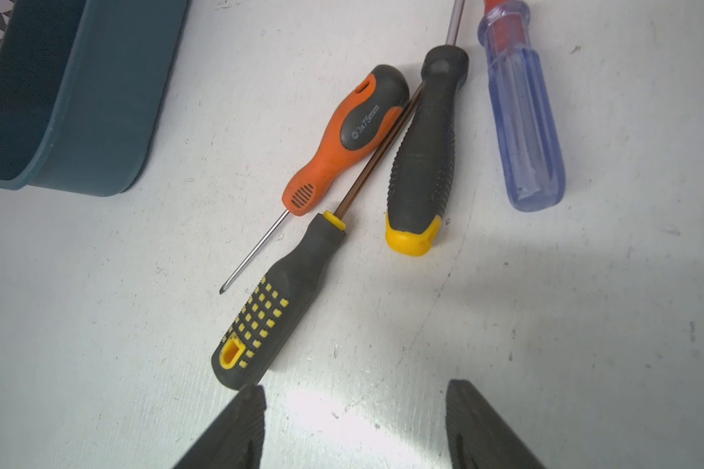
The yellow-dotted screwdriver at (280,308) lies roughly 57 millimeters from the fingertips.
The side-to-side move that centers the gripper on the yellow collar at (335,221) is 4 millimeters to the left.
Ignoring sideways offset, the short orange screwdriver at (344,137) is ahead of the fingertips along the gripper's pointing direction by 84 millimeters.
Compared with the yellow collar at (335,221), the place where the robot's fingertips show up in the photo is lower.
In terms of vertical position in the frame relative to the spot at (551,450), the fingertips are further up.
